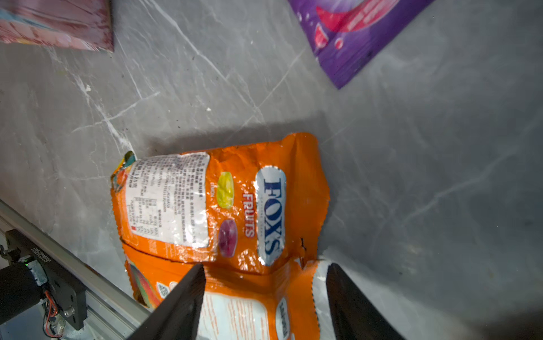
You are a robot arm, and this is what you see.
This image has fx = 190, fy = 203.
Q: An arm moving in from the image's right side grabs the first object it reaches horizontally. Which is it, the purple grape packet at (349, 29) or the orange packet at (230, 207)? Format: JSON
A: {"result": "the purple grape packet"}
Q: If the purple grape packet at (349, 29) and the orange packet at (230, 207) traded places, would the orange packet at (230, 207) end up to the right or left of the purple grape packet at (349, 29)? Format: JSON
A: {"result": "right"}
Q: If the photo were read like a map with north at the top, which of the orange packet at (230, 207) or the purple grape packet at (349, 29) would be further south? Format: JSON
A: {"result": "the orange packet"}
